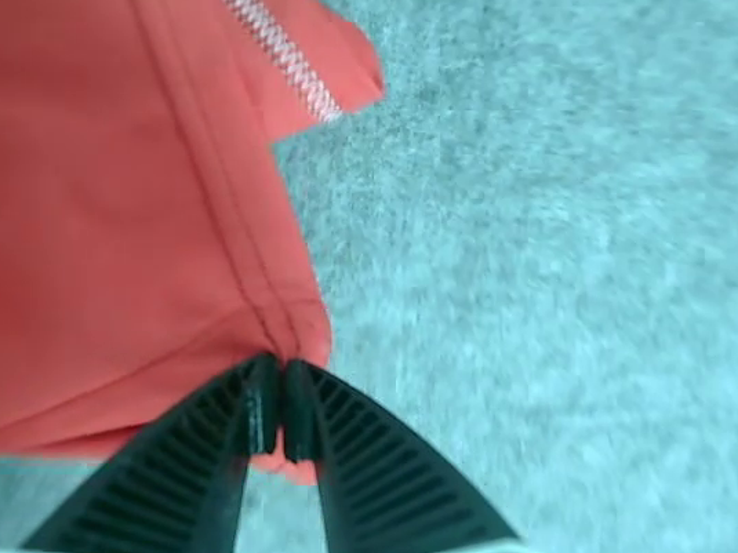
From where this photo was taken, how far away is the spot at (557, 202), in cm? around 19.3cm
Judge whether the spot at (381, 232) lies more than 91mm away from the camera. yes
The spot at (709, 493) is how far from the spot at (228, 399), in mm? around 187mm
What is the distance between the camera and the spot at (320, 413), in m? around 0.111m
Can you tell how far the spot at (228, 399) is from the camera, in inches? around 4.4in
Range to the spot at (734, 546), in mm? around 228mm
